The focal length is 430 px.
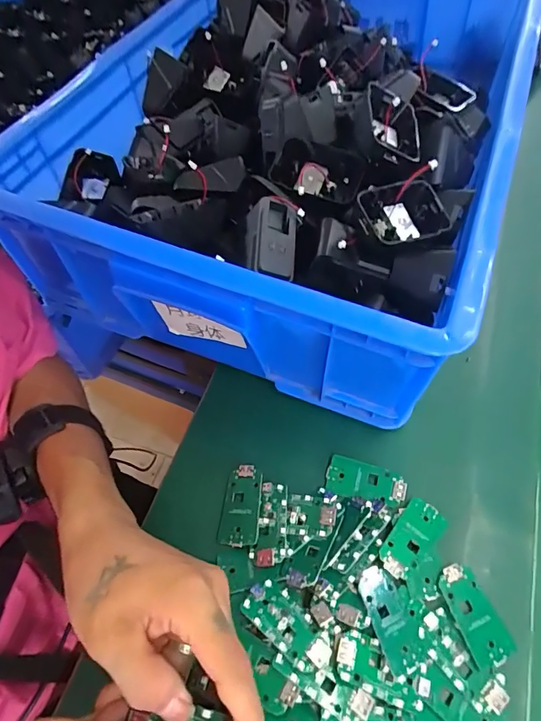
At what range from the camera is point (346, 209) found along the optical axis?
1.053 feet

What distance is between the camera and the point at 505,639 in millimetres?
281

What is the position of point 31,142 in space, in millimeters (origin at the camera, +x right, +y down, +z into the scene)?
(-203, -185, 384)

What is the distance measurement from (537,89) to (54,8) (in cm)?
82.5

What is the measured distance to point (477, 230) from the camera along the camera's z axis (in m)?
0.293

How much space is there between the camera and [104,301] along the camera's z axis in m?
0.400

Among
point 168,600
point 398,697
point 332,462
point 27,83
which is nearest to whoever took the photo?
point 168,600

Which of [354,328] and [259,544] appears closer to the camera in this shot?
[354,328]

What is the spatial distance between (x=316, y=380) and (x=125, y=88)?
367 mm

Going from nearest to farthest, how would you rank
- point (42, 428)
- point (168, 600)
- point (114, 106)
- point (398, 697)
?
point (168, 600)
point (398, 697)
point (42, 428)
point (114, 106)

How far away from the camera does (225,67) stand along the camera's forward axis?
49.9 cm

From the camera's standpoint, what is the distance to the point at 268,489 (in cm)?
34.8

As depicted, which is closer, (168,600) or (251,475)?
(168,600)

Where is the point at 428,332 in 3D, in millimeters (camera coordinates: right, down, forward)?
(94, -16, 253)

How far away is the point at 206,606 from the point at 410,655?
6.18 inches

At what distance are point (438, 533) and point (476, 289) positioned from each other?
0.602ft

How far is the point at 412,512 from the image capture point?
1.070 feet

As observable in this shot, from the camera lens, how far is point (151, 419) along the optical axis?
3.625 ft

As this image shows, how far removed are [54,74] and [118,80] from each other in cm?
35.1

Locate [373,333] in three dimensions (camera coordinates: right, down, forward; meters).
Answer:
(0.062, -0.015, 0.256)

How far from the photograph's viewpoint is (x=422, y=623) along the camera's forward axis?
28.8 centimetres

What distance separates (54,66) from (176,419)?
734mm

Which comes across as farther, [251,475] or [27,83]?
[27,83]
